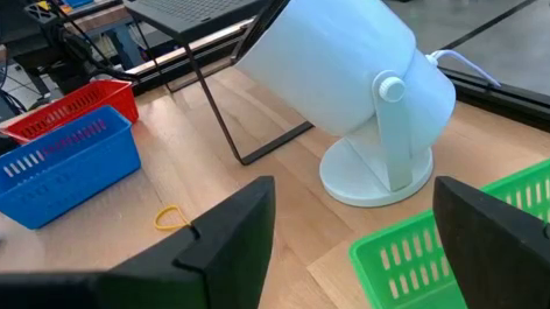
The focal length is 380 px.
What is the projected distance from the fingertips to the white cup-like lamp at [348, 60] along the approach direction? Roughly 0.144 m ahead of the tips.
